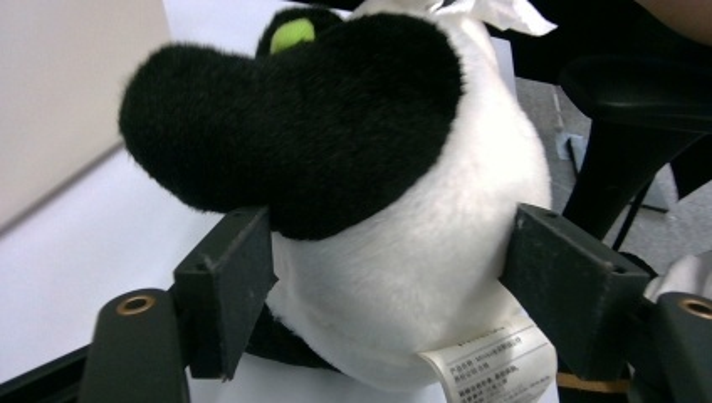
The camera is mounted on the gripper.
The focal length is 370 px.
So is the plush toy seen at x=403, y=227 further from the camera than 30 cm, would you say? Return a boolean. false
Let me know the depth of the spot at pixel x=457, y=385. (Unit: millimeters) I'd say 97 mm.
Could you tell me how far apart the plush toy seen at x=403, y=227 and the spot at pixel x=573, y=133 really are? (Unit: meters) I get 1.628 m.
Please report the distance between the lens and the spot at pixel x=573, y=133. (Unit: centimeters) Close to 146.3 cm.
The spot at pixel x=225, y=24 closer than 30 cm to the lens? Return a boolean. false
